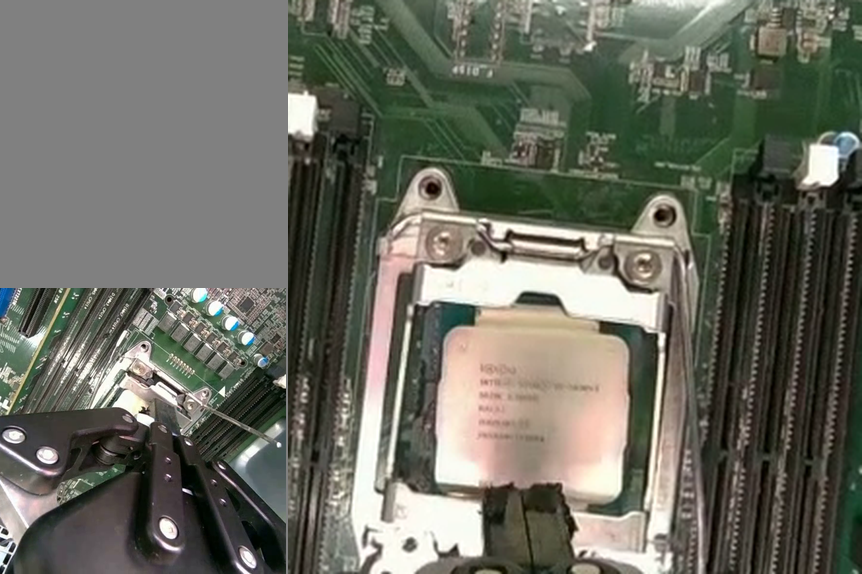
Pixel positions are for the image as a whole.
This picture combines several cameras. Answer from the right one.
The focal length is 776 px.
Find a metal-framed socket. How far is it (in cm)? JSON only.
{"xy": [392, 370], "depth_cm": 18.0}
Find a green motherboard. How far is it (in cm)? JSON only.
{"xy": [499, 18], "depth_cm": 18.5}
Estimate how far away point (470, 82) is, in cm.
18.5
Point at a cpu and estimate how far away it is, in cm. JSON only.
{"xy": [528, 399], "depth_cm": 17.5}
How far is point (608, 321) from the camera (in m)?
0.177
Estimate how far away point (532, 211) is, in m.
0.184
